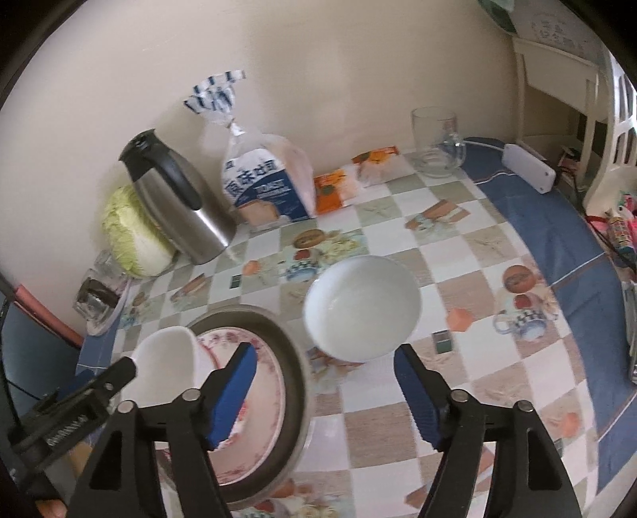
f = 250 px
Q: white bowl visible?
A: Yep
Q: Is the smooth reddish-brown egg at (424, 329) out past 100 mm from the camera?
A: Not in this picture
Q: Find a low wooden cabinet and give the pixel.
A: Not in view
